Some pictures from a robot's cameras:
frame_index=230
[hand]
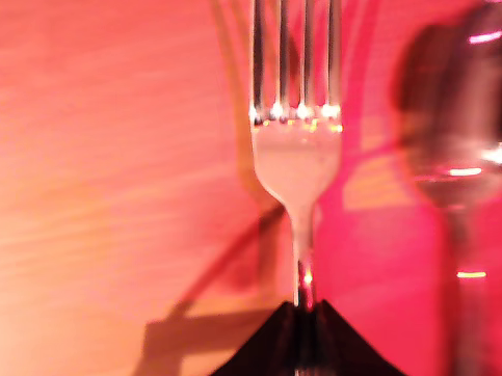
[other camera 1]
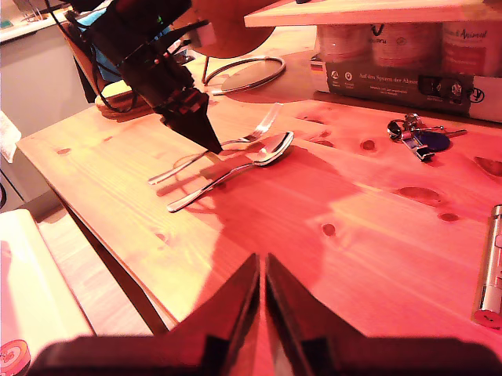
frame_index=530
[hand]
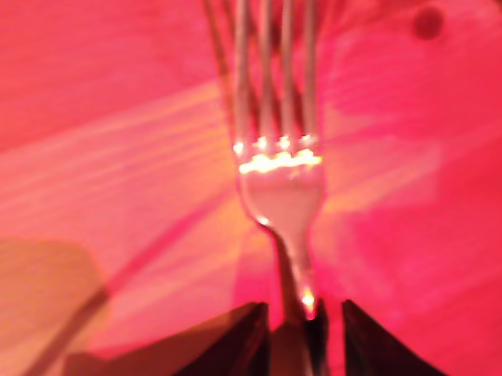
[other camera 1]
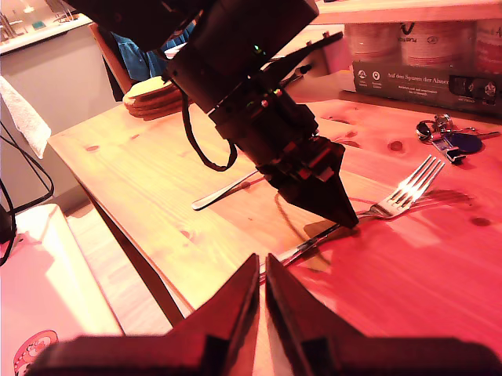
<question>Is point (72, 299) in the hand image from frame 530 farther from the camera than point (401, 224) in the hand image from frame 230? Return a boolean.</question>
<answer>False</answer>
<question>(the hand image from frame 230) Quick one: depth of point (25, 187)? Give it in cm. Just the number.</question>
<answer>14.9</answer>
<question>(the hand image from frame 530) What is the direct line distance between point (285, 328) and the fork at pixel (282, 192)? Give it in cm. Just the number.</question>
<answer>4.2</answer>
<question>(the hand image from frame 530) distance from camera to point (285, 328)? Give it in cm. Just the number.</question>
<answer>14.1</answer>
